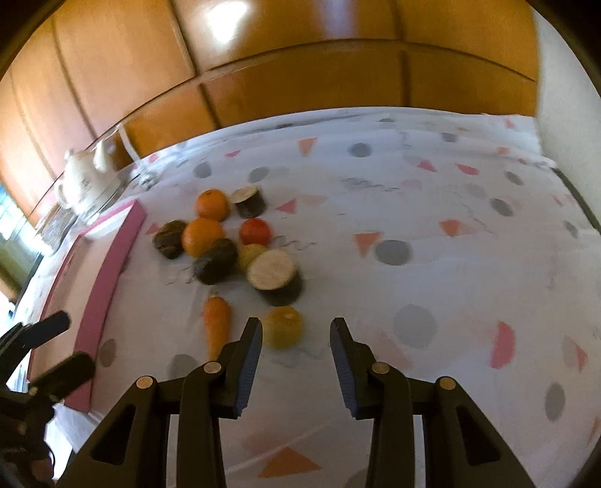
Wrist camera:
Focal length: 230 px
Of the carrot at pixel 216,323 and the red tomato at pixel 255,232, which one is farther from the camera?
The red tomato
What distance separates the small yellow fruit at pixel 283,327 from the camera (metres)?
~0.135 metres
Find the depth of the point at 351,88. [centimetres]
~32.9 centimetres
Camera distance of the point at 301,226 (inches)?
~8.4 inches
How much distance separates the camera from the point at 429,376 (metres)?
~0.109 metres
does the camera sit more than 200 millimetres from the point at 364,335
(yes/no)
No
